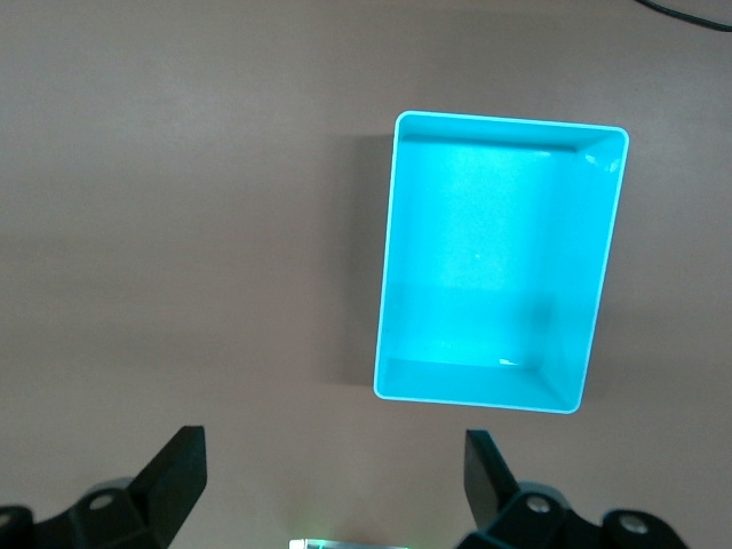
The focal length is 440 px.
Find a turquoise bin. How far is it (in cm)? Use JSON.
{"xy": [504, 203], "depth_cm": 56.8}
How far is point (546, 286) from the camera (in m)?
0.588
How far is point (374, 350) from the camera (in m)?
0.611
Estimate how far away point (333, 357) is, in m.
0.615
